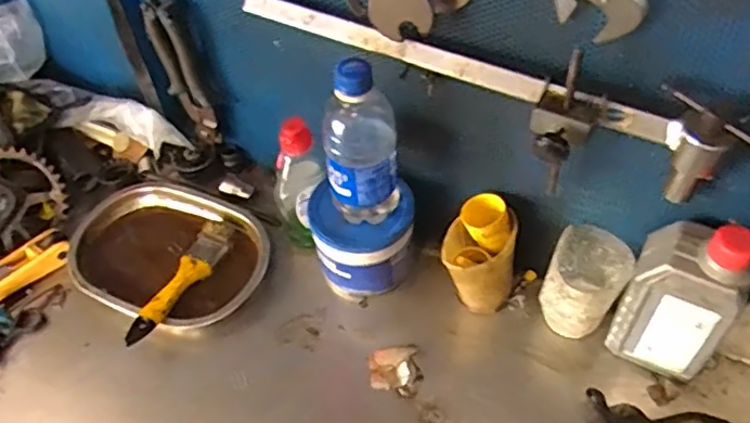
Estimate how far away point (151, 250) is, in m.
0.713
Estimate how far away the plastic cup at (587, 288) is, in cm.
62.3
